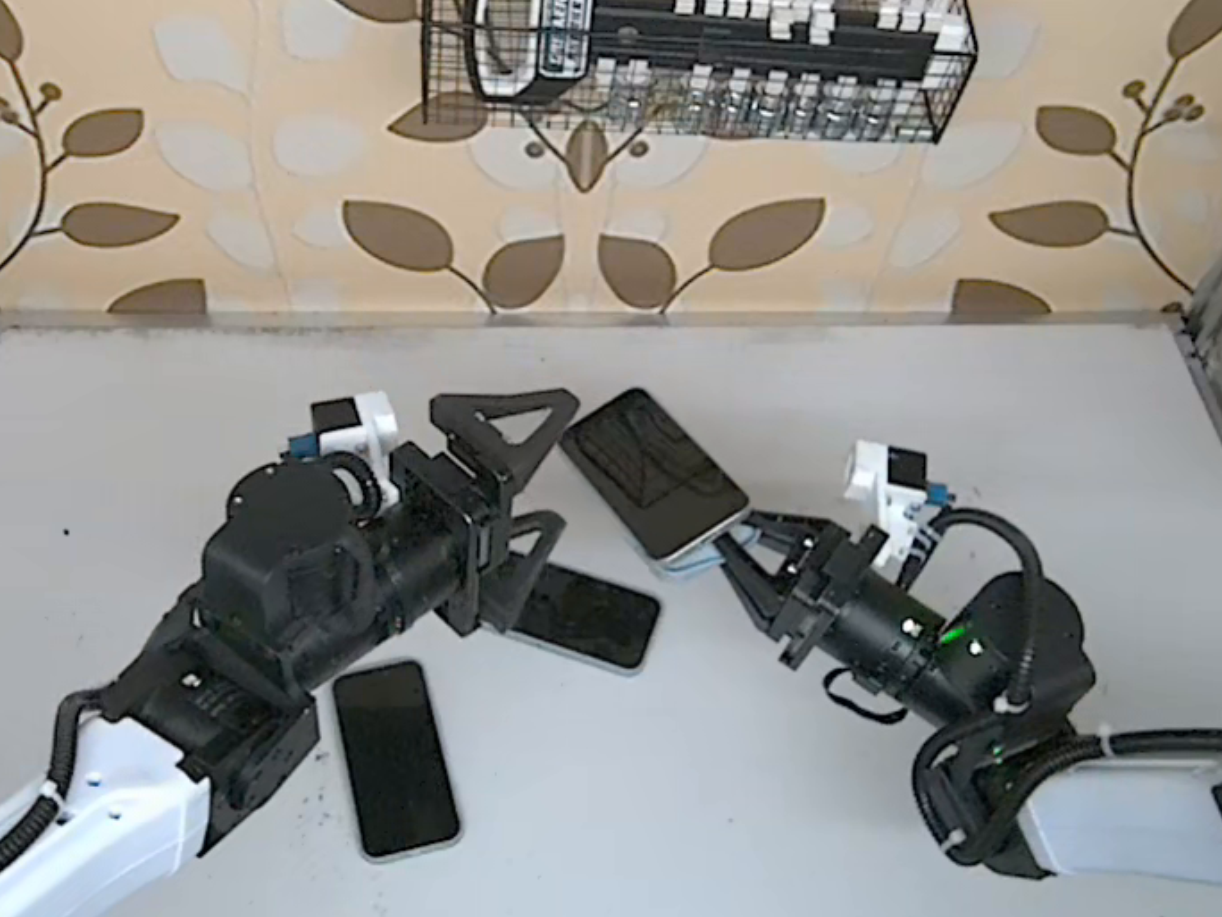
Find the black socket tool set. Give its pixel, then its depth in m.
(719, 50), 0.850 m
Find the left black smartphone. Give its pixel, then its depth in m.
(401, 774), 0.931 m
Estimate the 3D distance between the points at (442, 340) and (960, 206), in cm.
48.2
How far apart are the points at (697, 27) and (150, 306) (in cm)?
63.4
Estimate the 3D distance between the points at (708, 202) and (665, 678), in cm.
42.6
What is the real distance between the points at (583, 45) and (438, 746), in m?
0.496
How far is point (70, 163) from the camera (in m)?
1.137
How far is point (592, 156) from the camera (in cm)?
112.3
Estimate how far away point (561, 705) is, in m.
0.992
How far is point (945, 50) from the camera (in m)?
0.845
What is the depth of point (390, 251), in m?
1.207
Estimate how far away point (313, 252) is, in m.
1.207
